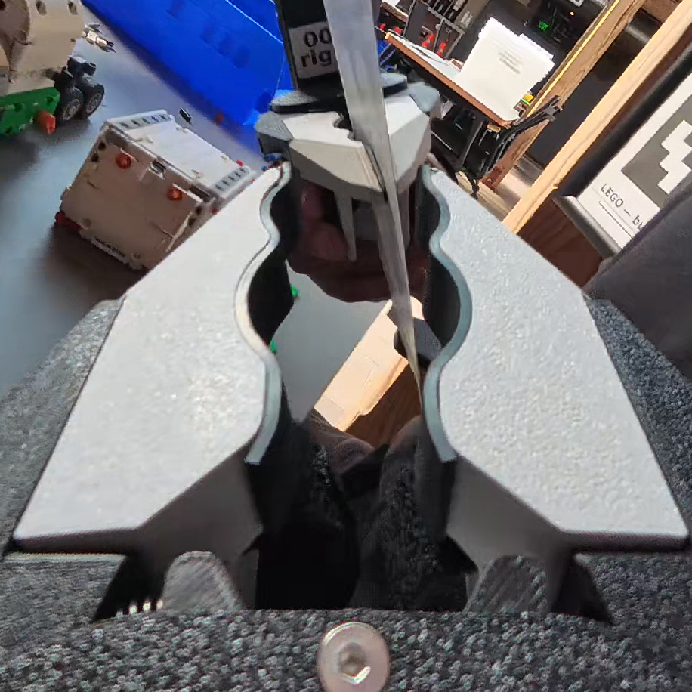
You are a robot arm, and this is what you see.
From the camera's point of view, is the spot at pixel x=42, y=668 or the spot at pixel x=685, y=140 farther away?
the spot at pixel x=685, y=140
How far is the spot at pixel x=94, y=554 from where the picture was taken? (Unit: mm)
68 mm
Please tell me the depth of the spot at pixel x=362, y=293 as seen from the camera. (Unit: mm)
321 mm
Tell me which of the spot at pixel x=630, y=668 and the spot at pixel x=276, y=342 is more distant from the lens.
the spot at pixel x=276, y=342
Give me the depth of the spot at pixel x=156, y=156. (Unit: mm)
330 mm
how far is it the spot at pixel x=156, y=156 to the spot at pixel x=42, y=668
(Unit: mm)
315 mm
